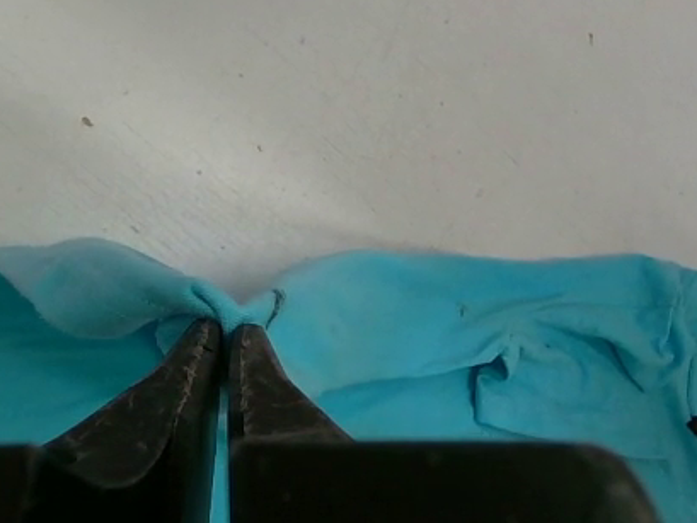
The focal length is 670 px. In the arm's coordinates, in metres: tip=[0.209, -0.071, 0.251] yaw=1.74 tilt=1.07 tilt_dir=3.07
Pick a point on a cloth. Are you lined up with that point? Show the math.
Cloth: at (413, 346)
Spot straight below the gripper: (70, 347)
Gap right in the picture ~ 0.206 m
Gap up in the picture ~ 0.001 m
Picture right, in the arm's axes = (cos(yaw), sin(yaw)) = (cos(1.74), sin(1.74)) = (-0.168, 0.986)
Picture up, in the arm's axes = (-sin(yaw), cos(yaw)) = (-0.986, -0.168)
Move = gap right * picture right + gap up * picture up = 0.206 * (-0.168, 0.986) + 0.001 * (-0.986, -0.168) = (-0.036, 0.203) m
Target = tip + move = (0.209, -0.071) + (-0.036, 0.203) = (0.173, 0.132) m
Length of the move = sqrt((-0.036)**2 + 0.203**2) = 0.206 m
Lined up (within 0.02 m)? 0.206 >= 0.02, so no
